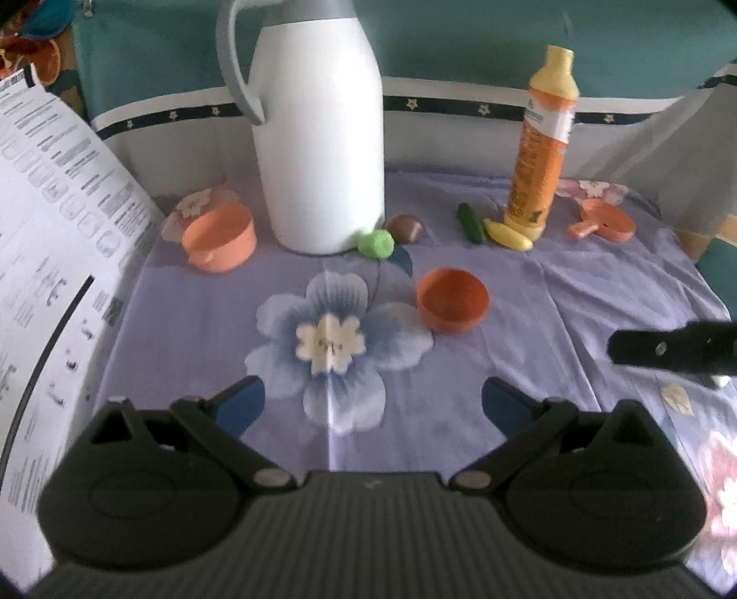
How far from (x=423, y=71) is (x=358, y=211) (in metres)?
0.202

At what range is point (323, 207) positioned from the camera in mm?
351

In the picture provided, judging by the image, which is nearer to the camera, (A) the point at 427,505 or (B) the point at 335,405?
(A) the point at 427,505

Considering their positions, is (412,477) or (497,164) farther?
(497,164)

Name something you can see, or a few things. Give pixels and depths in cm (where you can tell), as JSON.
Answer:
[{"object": "bottle", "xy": [542, 148], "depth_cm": 31.0}, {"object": "orange bowl", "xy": [453, 307], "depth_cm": 31.5}, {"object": "white jug", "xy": [323, 138], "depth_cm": 30.0}, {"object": "cloth", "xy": [576, 300], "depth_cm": 32.5}, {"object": "small pan", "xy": [605, 222], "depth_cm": 42.4}, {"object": "two-handled pot", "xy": [220, 237]}]

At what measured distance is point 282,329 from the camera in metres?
0.315

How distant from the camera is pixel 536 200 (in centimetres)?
35.5

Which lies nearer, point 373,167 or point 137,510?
point 137,510

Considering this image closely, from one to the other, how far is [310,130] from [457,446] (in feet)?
0.984

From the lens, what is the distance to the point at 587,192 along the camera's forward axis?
1.490 ft

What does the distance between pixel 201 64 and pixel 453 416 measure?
1.736 ft

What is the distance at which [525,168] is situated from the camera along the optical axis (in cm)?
34.0

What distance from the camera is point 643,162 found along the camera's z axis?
16.35 inches

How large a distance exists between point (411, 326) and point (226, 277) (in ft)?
0.707

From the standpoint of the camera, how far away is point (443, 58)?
0.331 metres

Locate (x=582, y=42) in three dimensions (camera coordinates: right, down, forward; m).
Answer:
(0.249, -0.297, 0.260)

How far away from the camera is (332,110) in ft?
0.927

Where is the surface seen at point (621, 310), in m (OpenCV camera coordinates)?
(0.282, 0.018, 0.310)
